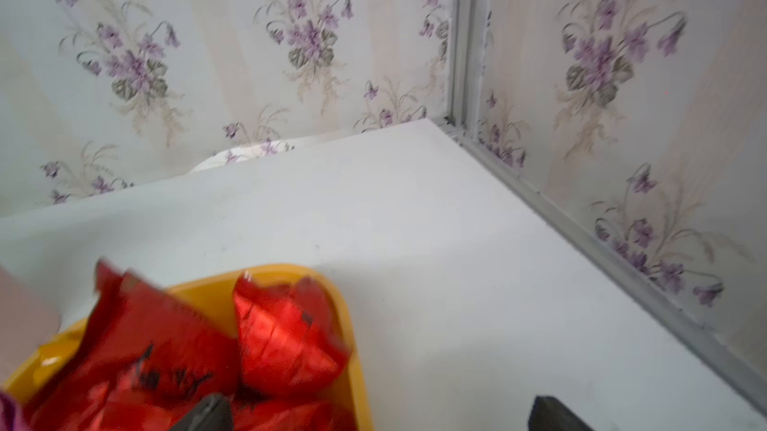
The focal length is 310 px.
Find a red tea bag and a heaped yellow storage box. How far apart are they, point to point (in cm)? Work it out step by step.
Red tea bag: pixel (294, 357), depth ≈ 12.9 cm
Heaped yellow storage box: pixel (207, 292), depth ≈ 16.3 cm
Offset across the image ≈ 5.7 cm
Depth offset = 16.3 - 12.9 = 3.4 cm
Distance = √(offset across the image² + depth offset²) = √(5.7² + 3.4²) = 6.6 cm
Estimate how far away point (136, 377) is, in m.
0.119
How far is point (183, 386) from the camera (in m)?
0.129
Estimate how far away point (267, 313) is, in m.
0.131
